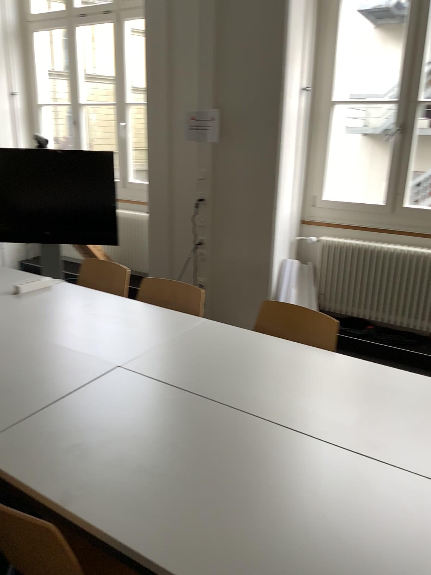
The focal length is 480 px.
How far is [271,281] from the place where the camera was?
12.2 feet

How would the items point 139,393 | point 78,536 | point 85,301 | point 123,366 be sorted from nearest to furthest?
1. point 78,536
2. point 139,393
3. point 123,366
4. point 85,301

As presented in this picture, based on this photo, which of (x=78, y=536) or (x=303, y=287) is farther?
(x=303, y=287)

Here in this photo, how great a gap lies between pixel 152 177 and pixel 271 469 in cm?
306

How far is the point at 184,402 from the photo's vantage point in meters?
1.59

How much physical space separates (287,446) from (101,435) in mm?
540

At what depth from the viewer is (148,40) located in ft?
12.3

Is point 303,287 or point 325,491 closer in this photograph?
point 325,491

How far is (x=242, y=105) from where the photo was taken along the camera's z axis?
11.4 ft

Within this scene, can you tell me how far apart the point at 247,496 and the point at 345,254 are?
280cm

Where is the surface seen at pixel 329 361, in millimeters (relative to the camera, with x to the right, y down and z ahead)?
(455, 317, 1886)

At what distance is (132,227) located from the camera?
4.68 m

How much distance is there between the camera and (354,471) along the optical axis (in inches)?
50.2

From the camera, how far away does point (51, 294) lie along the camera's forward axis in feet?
8.44

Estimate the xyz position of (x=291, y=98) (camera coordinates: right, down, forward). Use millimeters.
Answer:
(570, -1346, 3531)

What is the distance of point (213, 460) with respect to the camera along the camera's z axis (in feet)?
4.28

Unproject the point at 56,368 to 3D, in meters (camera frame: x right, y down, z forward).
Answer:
(-0.59, 0.32, 1.78)

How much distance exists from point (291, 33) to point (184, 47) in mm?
806

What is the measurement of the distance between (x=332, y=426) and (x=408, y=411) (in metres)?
0.28

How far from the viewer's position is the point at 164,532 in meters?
1.07

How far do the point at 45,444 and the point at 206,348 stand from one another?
0.80 metres

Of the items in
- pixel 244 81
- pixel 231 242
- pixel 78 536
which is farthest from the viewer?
pixel 231 242

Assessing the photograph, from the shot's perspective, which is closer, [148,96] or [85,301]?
[85,301]
